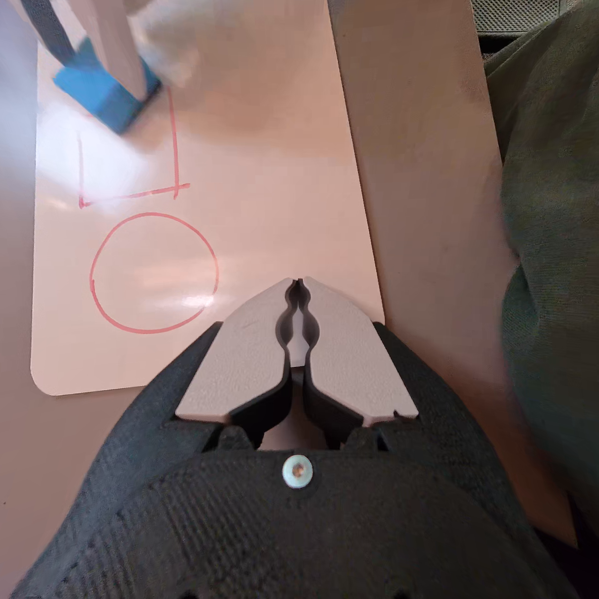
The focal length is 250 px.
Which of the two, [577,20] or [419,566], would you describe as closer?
[419,566]

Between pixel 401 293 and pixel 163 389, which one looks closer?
pixel 163 389

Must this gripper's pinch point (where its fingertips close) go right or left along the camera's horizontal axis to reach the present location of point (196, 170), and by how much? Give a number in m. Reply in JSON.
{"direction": "left", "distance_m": 0.069}

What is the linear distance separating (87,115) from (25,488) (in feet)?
0.85

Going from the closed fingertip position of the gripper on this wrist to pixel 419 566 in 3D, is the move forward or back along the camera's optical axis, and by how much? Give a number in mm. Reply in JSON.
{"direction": "back", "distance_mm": 105}

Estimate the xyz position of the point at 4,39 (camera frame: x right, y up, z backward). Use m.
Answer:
(-0.250, 0.221, -0.213)

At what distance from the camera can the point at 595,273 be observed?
0.10 m

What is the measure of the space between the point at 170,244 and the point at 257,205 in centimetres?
6.3

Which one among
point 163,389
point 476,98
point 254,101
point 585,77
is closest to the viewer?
point 163,389

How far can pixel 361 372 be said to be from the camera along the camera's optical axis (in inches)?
2.99

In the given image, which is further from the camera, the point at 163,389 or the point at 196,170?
the point at 196,170

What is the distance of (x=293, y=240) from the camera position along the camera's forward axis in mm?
153

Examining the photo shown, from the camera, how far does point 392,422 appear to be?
6.3 centimetres

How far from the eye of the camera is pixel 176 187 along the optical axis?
170 mm

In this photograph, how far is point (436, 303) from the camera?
0.451 ft

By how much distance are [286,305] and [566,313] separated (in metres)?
0.11

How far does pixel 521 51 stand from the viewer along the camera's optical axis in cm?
14.7

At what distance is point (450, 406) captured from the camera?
6.7cm

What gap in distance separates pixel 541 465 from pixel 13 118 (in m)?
0.42

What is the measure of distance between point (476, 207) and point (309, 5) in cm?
17.7

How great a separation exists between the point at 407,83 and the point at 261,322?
17.3cm

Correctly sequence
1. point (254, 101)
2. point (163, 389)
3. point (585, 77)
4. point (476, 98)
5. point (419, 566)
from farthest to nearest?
point (254, 101)
point (476, 98)
point (585, 77)
point (163, 389)
point (419, 566)

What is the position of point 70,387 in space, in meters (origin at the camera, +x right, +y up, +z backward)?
(-0.149, -0.057, -0.163)

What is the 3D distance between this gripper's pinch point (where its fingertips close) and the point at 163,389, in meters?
0.09

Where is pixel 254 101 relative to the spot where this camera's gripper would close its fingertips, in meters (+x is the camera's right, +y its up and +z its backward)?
(-0.030, 0.124, -0.024)

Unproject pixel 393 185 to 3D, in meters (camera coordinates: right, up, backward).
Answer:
(0.056, 0.067, -0.148)

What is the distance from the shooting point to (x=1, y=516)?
0.527ft
